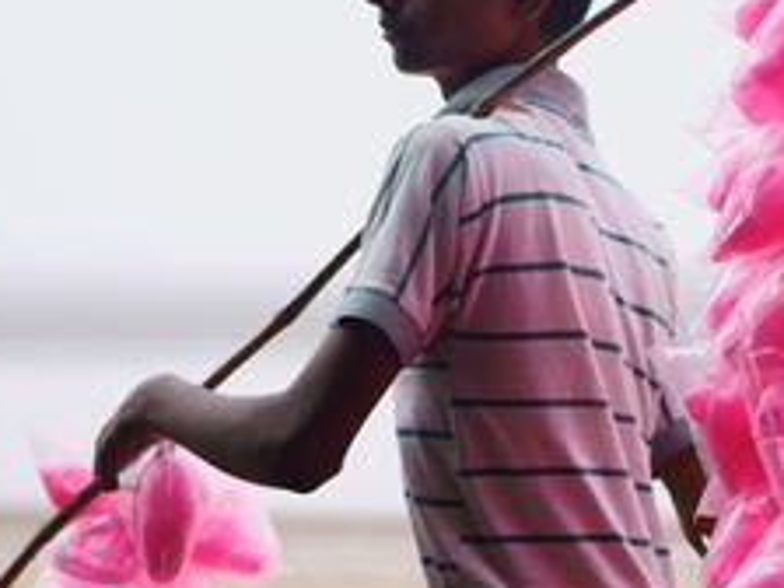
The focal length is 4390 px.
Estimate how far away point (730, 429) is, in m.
3.473
